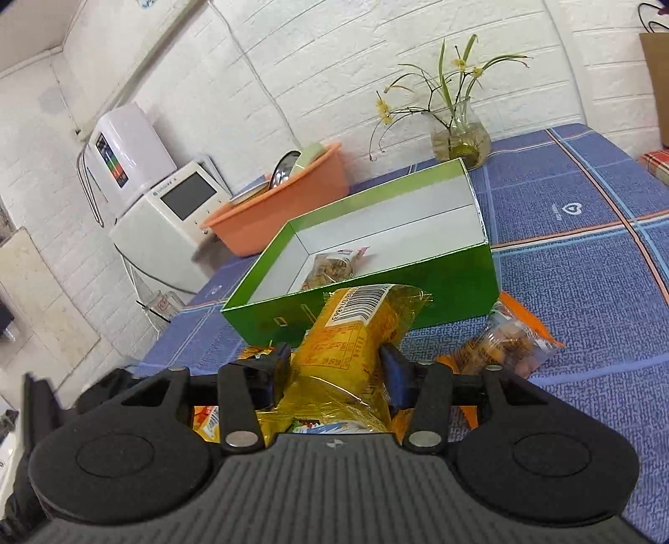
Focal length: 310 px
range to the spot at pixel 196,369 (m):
0.40
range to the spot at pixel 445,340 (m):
0.24
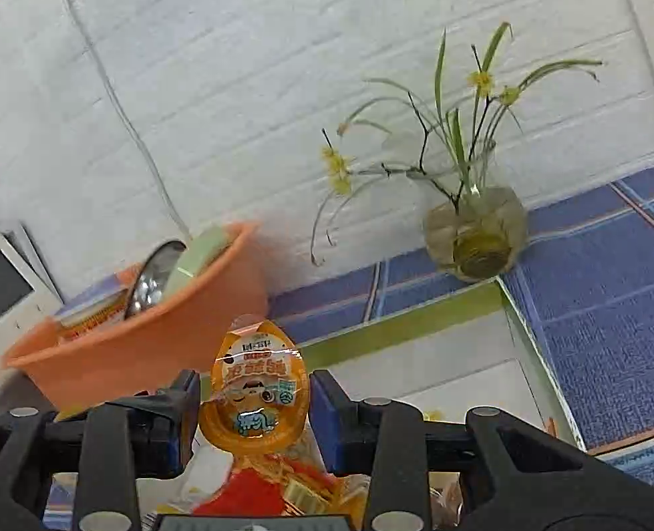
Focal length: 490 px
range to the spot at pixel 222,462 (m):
0.38
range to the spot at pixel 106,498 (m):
0.06
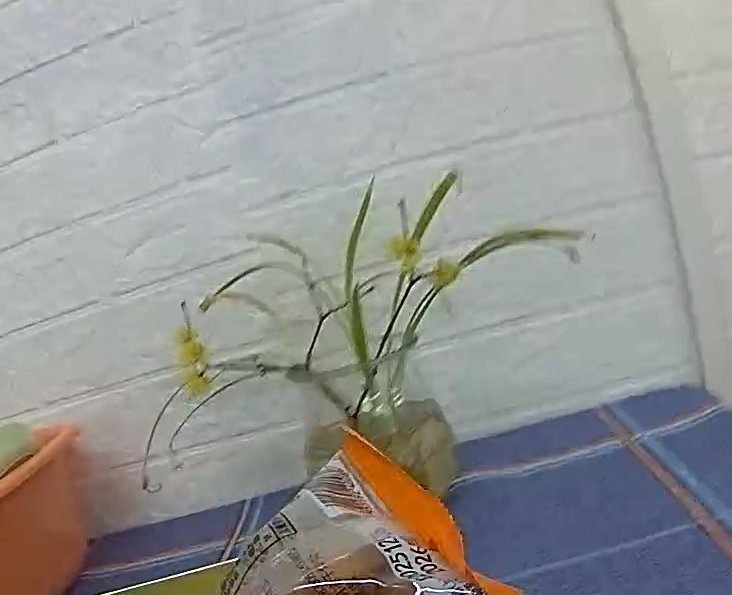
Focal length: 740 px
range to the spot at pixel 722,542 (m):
0.36
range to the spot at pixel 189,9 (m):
0.61
